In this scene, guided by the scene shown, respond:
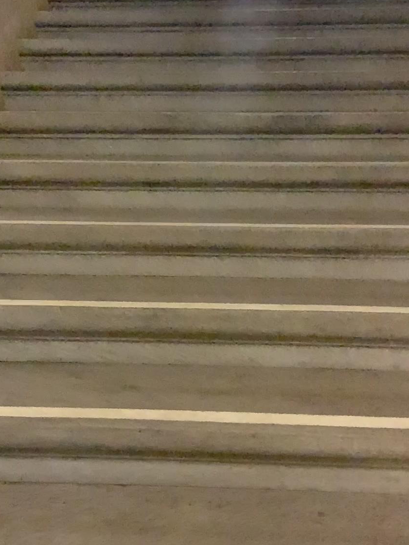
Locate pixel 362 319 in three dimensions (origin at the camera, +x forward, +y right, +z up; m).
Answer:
(1.93, 0.39, -0.11)

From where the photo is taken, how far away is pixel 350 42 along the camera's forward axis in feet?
10.6

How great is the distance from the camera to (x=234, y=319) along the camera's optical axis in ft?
6.35

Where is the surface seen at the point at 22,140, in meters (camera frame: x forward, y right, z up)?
(2.68, -0.64, 0.46)

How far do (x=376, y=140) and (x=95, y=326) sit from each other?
1.27 metres

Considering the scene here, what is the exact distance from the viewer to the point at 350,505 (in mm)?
1602

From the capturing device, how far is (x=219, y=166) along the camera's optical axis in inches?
101

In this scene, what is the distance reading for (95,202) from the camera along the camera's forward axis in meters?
2.41

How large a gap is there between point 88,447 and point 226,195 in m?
1.04

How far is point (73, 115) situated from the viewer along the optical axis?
2.80m

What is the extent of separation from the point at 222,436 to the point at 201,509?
0.50 ft

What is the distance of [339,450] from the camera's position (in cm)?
165

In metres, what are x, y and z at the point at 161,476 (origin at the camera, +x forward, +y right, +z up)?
(1.66, -0.09, -0.43)

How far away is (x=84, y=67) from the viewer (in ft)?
10.1

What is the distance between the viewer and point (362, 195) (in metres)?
2.43
